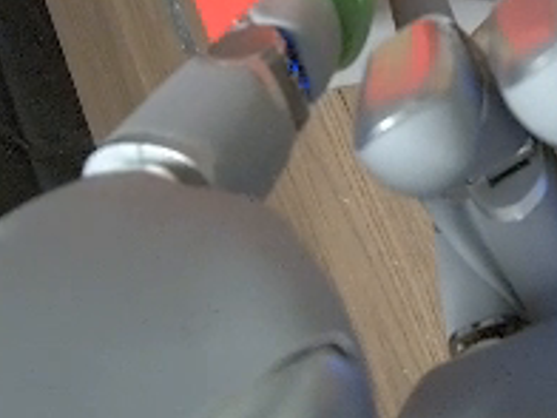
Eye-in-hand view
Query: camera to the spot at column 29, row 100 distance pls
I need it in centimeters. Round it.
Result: 68 cm
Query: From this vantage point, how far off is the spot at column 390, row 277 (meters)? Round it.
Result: 0.30 m
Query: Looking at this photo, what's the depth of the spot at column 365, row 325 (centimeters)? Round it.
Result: 33 cm
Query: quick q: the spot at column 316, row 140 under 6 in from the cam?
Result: No
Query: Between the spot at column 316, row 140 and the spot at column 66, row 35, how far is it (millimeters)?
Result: 413 mm
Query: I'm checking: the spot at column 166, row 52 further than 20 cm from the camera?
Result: Yes
